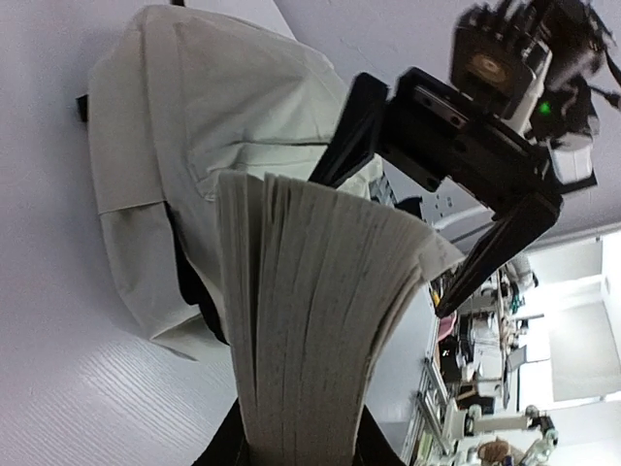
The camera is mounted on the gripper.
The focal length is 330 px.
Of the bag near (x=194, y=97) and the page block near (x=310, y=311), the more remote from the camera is the bag.
